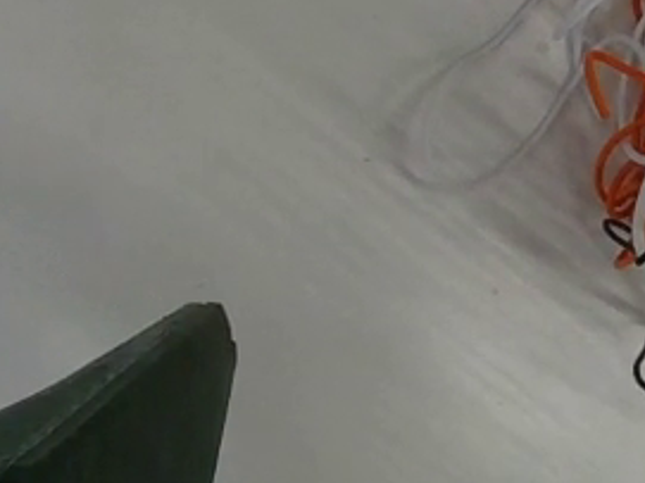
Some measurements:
Q: What is the distance between the camera and point x=470, y=44? [mm] Reply in plain English.
A: In camera coordinates, point x=470, y=44 has a depth of 231 mm.
Q: What is the distance between the camera and point x=67, y=24? [mm] Reply in plain English.
A: In camera coordinates, point x=67, y=24 has a depth of 229 mm.
Q: What is the distance between the camera and point x=222, y=341? [mm] Reply in plain English.
A: In camera coordinates, point x=222, y=341 has a depth of 150 mm.
Q: What is the distance between the camera and point x=334, y=155? [mm] Reply in plain English.
A: In camera coordinates, point x=334, y=155 has a depth of 235 mm.
Q: What is the distance between the camera and point x=243, y=396? [mm] Reply in plain English.
A: In camera coordinates, point x=243, y=396 has a depth of 243 mm.
Q: What is the distance between the camera and point x=196, y=160? [mm] Reply in plain English.
A: In camera coordinates, point x=196, y=160 has a depth of 234 mm.
